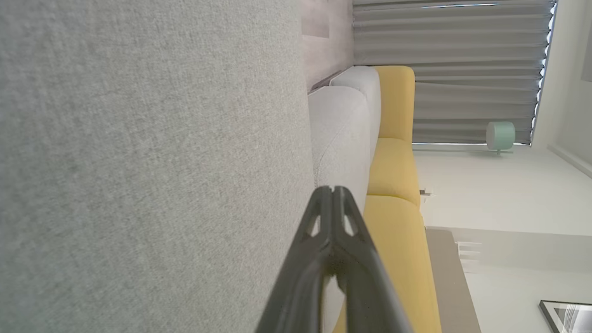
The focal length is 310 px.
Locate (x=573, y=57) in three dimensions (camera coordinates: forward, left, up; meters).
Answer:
(2.806, -2.821, 1.121)

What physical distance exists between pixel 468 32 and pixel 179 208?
372.1 cm

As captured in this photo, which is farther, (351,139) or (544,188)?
(544,188)

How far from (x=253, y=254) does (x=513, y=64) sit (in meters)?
3.81

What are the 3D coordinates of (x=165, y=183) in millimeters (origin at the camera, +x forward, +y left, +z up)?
(152, 61, -8)

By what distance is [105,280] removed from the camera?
0.13m

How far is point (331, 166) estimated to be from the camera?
0.72 meters

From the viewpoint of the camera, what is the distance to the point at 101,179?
124 mm

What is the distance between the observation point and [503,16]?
2.91 m

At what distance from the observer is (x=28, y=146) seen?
101 mm

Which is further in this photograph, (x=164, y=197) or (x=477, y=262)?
(x=477, y=262)

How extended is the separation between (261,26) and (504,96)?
3779mm

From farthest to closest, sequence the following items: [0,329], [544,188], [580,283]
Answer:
[544,188] > [580,283] > [0,329]

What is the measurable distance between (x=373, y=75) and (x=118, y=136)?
7.739 feet

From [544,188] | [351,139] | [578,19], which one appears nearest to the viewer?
[351,139]

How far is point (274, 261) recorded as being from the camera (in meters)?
0.27

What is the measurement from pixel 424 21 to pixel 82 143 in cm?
367.8

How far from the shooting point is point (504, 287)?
170.7 cm

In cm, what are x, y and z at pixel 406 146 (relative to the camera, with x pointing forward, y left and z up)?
(255.3, -93.8, 17.2)

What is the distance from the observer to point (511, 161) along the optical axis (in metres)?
2.87

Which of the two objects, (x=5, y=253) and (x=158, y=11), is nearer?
(x=5, y=253)

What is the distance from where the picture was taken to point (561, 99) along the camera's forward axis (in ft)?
9.74

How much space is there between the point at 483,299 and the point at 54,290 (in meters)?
2.04
